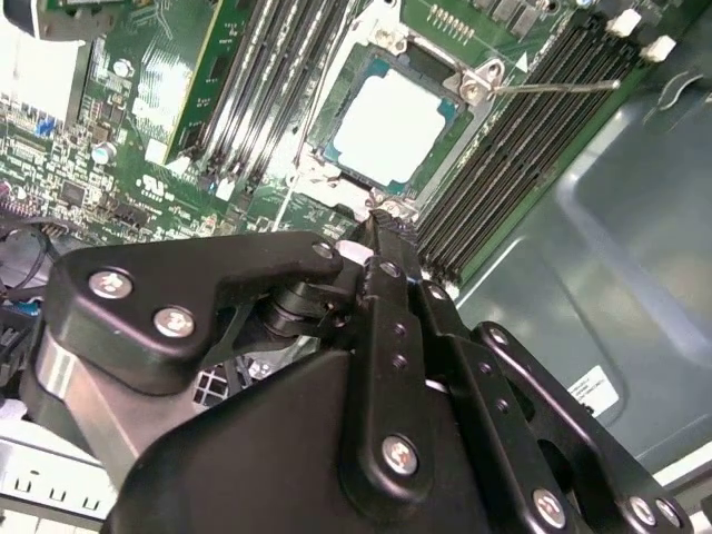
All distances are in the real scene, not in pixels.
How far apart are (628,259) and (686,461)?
8.1 cm

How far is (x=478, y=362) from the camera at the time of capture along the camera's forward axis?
0.313 feet

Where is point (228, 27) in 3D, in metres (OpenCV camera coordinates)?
(-0.050, -0.094, 0.173)

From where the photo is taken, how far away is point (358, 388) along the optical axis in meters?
0.074

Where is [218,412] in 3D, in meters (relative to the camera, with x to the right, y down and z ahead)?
(-0.020, 0.021, 0.064)

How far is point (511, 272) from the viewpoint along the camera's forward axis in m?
0.237

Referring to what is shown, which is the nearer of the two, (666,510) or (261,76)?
(666,510)

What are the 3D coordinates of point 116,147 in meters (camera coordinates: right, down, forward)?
(-0.121, -0.060, 0.223)

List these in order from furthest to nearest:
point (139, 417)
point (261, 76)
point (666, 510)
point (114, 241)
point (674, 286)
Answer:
1. point (114, 241)
2. point (261, 76)
3. point (674, 286)
4. point (666, 510)
5. point (139, 417)

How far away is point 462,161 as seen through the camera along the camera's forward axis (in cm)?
22.5

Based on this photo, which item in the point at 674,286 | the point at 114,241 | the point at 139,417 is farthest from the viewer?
the point at 114,241

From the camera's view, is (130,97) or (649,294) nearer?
(649,294)

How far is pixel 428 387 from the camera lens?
92 mm

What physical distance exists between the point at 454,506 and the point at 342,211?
190 millimetres

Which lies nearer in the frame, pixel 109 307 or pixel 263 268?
pixel 109 307

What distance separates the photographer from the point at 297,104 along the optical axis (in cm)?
20.9

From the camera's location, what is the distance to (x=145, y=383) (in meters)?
0.065

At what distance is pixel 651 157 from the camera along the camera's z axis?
7.33 inches

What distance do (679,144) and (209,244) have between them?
0.187 m

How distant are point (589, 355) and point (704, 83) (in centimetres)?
11.9

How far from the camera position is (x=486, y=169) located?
22.6 centimetres

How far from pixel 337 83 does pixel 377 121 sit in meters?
0.025
